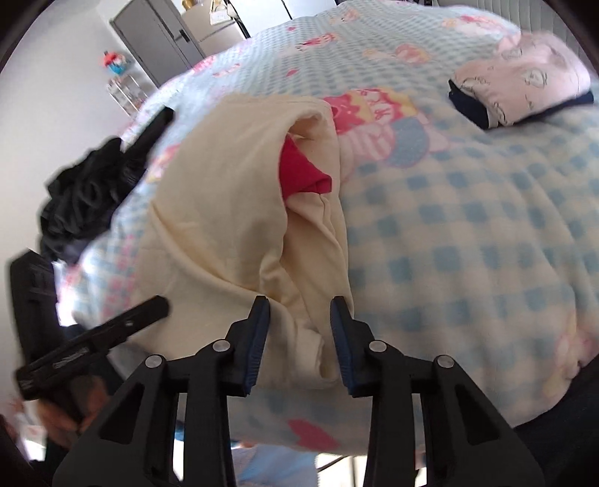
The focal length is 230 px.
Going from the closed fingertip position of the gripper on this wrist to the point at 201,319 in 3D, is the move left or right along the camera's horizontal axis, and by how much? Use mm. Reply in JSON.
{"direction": "left", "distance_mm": 67}

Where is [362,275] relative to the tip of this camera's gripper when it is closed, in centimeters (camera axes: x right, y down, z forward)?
(3.8, -1.7, 0.6)

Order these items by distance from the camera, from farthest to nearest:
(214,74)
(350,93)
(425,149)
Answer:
(214,74), (350,93), (425,149)

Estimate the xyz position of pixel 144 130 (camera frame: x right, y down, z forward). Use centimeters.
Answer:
(-47.1, -34.7, 52.1)

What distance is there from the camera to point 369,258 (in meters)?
0.138

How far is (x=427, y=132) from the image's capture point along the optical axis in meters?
0.162

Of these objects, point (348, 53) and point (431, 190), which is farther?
point (348, 53)

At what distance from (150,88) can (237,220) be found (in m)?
3.244

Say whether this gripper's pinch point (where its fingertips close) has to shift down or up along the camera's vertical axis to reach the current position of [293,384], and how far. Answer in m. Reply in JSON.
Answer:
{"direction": "down", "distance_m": 0.045}

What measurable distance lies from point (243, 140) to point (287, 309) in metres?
0.106

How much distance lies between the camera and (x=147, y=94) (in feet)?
6.289

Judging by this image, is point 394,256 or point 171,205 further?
point 171,205

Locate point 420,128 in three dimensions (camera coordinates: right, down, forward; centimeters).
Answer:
(11.1, -10.5, 16.9)

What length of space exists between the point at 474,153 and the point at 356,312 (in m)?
0.148

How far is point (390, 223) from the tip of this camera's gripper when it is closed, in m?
0.077

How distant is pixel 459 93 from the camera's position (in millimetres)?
179

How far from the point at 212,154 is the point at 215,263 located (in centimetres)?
7.4

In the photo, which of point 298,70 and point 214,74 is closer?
point 298,70

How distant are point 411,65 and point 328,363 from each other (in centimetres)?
44.4

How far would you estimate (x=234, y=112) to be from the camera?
0.156m

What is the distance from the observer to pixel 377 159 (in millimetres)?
171

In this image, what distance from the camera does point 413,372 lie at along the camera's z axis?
0.064m

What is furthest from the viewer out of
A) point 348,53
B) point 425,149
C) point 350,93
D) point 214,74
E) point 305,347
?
point 214,74

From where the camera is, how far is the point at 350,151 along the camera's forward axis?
194mm

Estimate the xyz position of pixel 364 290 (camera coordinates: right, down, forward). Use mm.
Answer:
(39, 28, 131)

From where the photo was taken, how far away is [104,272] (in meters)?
0.240

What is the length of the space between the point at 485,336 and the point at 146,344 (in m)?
0.236
